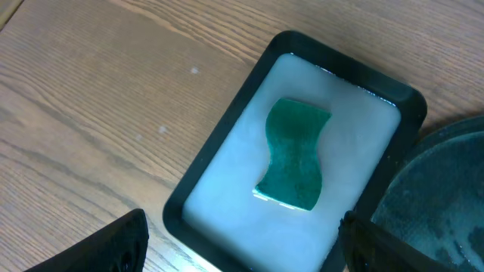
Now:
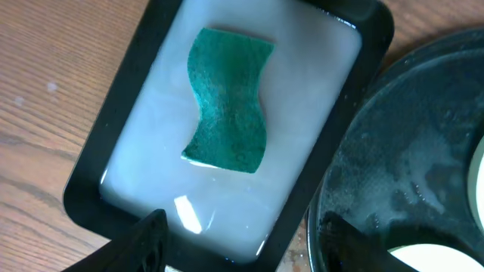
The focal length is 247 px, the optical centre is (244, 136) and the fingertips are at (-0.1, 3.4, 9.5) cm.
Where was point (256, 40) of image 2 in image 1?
[318, 109]
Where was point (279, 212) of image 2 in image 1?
[328, 251]
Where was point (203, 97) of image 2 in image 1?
[274, 146]
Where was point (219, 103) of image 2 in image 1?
[287, 152]
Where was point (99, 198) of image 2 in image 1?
[181, 217]
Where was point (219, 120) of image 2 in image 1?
[286, 164]
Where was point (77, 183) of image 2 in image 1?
[172, 201]
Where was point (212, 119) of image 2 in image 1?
[281, 163]
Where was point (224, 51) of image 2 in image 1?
[294, 115]
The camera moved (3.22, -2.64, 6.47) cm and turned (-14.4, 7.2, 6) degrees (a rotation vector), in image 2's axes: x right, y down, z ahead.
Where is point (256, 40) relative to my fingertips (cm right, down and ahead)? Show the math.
Match in image 1: (318, 109)
Lens distortion: small
With the camera's turn undone = (318, 109) rotated by (14.4, -7.2, -6) degrees = (282, 38)
Shift in x = 282 - 256 = 26 px
Pixels from centre = 282 - 244 = 38 px
Depth = (focal length * move right - pixels from centre * move ahead) / shift = (247 * 3.22 - 38 * 6.47) / 26 = (795.34 - 245.86) / 26 = 549.48 / 26 = 21.1 cm
Right of the camera = (x - centre x) * depth / focal length = (256 - 244) * 21.1 / 247 = 1.0 cm
Down from the camera = (y - centre y) * depth / focal length = (40 - 136) * 21.1 / 247 = -8.2 cm
Offset = (right, down, depth) - fingertips = (1.0, -8.2, 21.1) - (-0.1, 3.4, 9.5) = (1.1, -11.6, 11.6) cm
Between the fingers? no
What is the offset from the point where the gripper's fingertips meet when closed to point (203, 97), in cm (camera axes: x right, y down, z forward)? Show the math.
Match in image 1: (274, 146)
Lens distortion: small
With the camera's turn undone = (274, 146) rotated by (14.4, -7.2, -6) degrees = (241, 82)
Shift in x = 241 - 203 = 38 px
Pixels from centre = 241 - 244 = -3 px
Depth = (focal length * move right - pixels from centre * move ahead) / shift = (247 * 3.22 - (-3) * 6.47) / 38 = (795.34 - (-19.41)) / 38 = 814.75 / 38 = 21.4 cm
Right of the camera = (x - centre x) * depth / focal length = (203 - 244) * 21.4 / 247 = -3.6 cm
Down from the camera = (y - centre y) * depth / focal length = (97 - 136) * 21.4 / 247 = -3.4 cm
Offset = (right, down, depth) - fingertips = (-3.6, -3.4, 21.4) - (-0.1, 3.4, 9.5) = (-3.5, -6.8, 11.9) cm
Between the fingers? no
